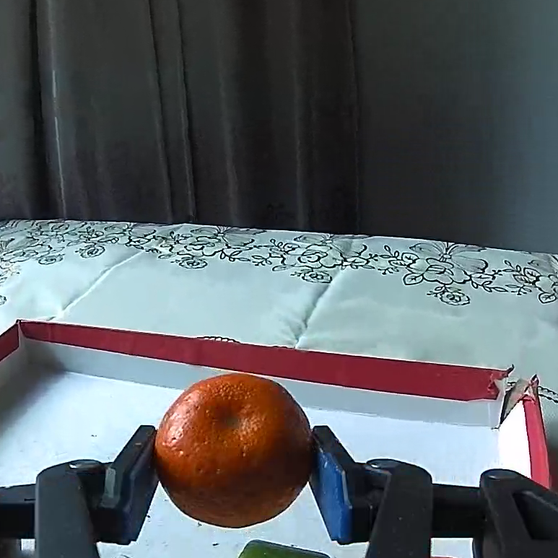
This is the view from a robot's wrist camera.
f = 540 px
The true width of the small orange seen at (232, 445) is 1.4 inches.
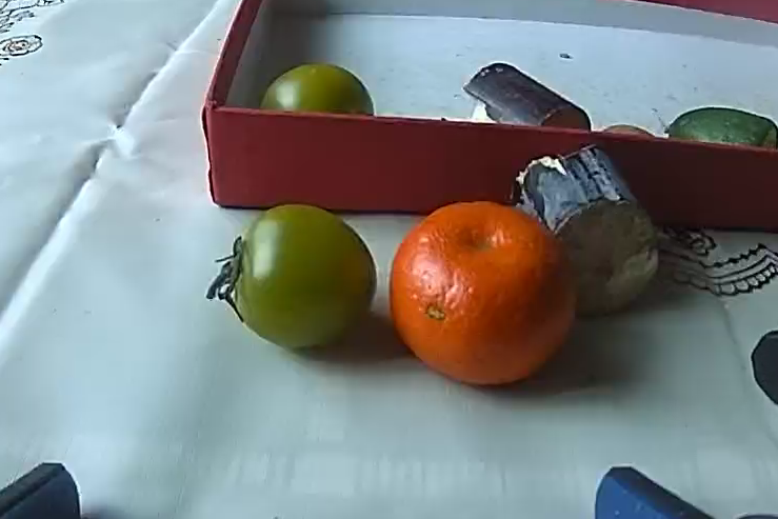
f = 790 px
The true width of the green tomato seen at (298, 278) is 1.3 inches.
